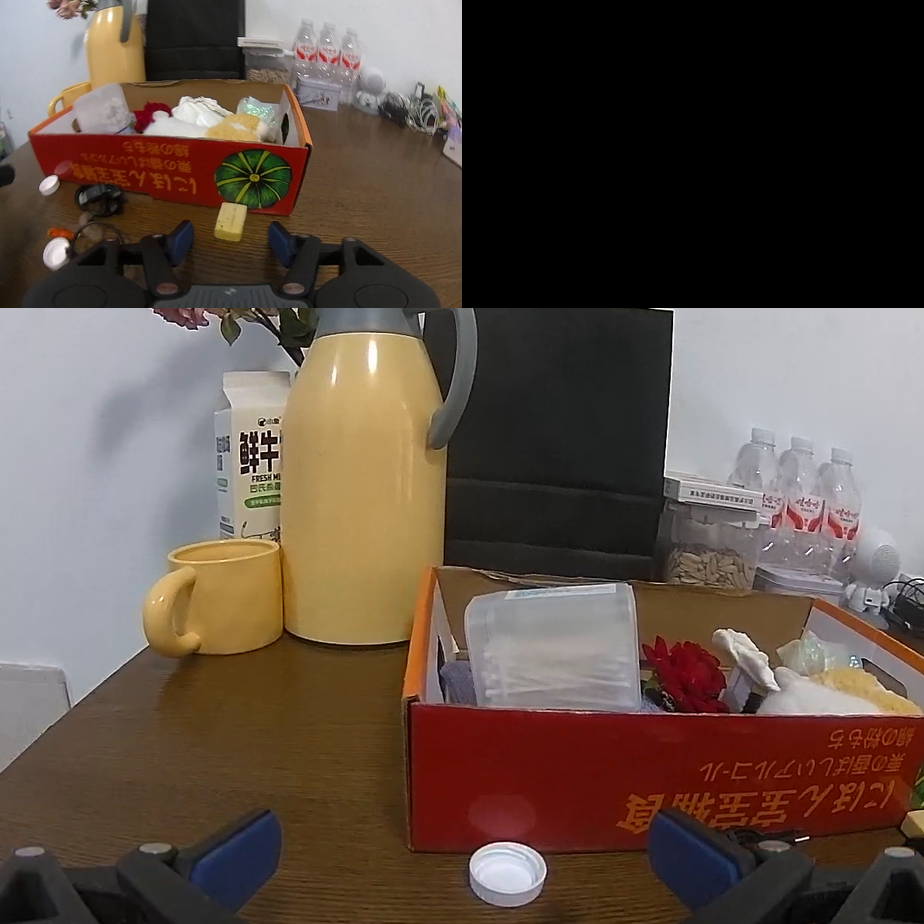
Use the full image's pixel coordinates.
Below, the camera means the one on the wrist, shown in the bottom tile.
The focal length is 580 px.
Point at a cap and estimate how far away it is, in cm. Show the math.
Location: (508, 874)
Opposite edges: (468, 875), (546, 875)
Size in the image = 546 - 468 = 78 px
True size ≈ 3.0 cm
Depth = focal length · true size / size in the image = 580 · 3.0 / 78 = 22.3 cm
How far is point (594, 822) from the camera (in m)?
0.230
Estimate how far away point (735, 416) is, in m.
0.629
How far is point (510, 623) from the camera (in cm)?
28.5
